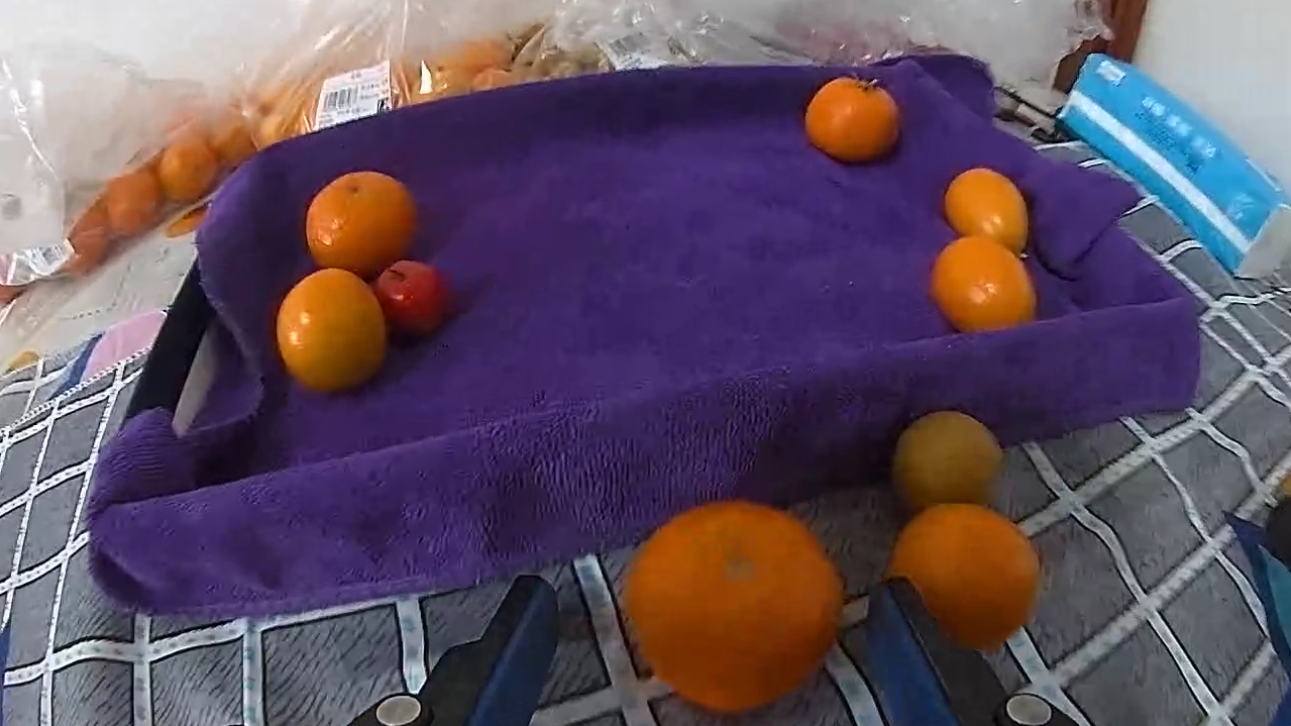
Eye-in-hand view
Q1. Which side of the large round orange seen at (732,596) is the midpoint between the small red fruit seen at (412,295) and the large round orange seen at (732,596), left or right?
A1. left

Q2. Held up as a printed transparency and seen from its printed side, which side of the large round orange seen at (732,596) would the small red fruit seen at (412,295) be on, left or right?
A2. left

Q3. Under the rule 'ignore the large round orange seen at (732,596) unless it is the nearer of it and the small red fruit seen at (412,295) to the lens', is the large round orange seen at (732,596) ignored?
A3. no

